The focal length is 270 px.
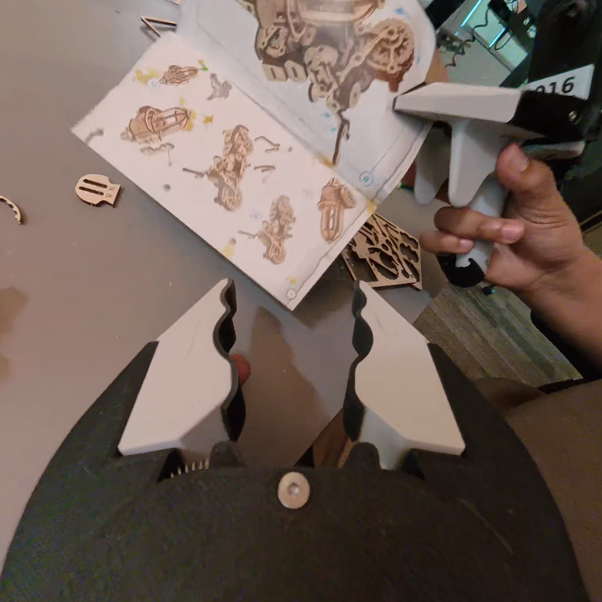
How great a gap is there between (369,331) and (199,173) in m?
0.124

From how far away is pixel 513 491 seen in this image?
0.053 meters

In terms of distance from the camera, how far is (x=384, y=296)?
0.879ft

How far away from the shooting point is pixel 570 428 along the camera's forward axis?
17.0 centimetres

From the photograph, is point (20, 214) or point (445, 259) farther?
point (445, 259)

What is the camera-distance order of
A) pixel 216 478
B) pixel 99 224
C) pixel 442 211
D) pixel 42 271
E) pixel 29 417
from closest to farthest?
pixel 216 478 < pixel 29 417 < pixel 42 271 < pixel 99 224 < pixel 442 211

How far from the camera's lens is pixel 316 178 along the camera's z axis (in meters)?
0.155

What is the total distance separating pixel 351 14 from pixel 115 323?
19.5cm

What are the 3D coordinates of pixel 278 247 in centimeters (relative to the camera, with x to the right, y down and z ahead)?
(-1.3, -3.0, 15.3)

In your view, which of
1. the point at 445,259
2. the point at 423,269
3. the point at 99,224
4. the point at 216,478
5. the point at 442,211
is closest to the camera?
the point at 216,478

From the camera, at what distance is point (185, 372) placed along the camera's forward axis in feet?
0.257

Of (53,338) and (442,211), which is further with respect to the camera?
(442,211)

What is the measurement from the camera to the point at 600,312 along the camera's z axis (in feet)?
0.805

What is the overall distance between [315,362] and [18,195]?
20.8 cm

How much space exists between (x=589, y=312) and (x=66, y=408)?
390mm

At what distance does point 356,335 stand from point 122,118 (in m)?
0.165

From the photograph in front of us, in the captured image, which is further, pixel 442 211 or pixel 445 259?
pixel 445 259

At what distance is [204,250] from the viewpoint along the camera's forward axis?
0.199 meters

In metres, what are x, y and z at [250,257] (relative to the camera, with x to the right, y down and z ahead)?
(-0.028, -0.024, 0.151)

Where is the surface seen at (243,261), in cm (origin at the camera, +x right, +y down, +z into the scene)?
(-3.2, -2.2, 15.0)

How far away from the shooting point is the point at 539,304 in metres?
0.257

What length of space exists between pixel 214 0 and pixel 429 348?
0.192m

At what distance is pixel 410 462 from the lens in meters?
0.062
